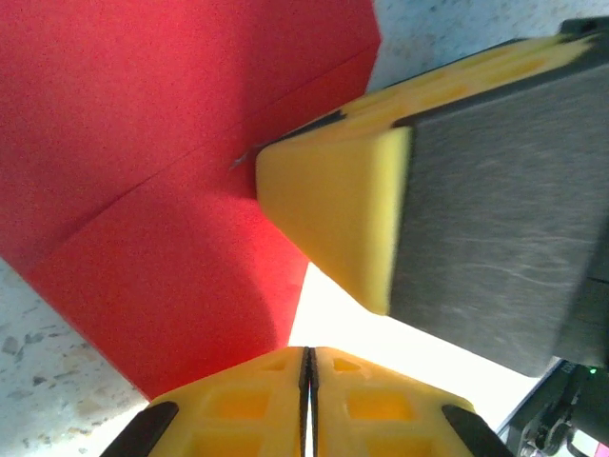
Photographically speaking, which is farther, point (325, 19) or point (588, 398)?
point (588, 398)

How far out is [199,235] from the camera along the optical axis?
0.084 meters

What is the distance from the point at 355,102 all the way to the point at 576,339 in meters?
0.068

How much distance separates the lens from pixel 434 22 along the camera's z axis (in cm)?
10.7

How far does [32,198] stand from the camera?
6.3cm

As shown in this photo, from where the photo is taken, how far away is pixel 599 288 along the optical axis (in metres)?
0.062

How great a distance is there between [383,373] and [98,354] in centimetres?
6.0

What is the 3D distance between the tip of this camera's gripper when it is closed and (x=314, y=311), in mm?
23

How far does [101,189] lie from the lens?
69 mm

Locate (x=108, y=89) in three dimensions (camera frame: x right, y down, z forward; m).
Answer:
(-0.035, -0.025, 0.065)

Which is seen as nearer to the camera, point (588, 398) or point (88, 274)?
point (88, 274)

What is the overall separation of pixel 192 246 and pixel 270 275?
0.024m

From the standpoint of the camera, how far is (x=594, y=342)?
2.67 inches

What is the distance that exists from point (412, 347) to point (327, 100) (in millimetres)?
112

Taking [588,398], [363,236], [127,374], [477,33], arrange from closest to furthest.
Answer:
[363,236] < [127,374] < [477,33] < [588,398]

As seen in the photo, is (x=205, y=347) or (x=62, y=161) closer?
(x=62, y=161)

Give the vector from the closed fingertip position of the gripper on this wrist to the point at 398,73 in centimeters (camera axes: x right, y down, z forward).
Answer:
(2.5, -7.8, 1.1)

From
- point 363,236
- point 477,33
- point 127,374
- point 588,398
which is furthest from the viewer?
point 588,398

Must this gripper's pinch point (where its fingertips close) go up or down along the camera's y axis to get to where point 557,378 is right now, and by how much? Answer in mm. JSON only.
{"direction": "down", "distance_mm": 94}

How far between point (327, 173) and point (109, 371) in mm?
65

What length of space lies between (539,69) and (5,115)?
8.2 cm

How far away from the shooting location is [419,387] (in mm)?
68

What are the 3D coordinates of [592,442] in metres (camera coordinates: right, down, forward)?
(0.238, 0.177, 0.304)

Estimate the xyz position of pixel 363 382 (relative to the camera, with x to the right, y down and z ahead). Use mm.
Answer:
(11, 29, 70)

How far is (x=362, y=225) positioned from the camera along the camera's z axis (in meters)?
0.063

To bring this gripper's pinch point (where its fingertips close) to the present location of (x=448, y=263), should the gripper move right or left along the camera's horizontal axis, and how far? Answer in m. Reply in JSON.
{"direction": "right", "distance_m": 0.023}

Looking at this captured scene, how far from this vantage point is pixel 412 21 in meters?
0.102
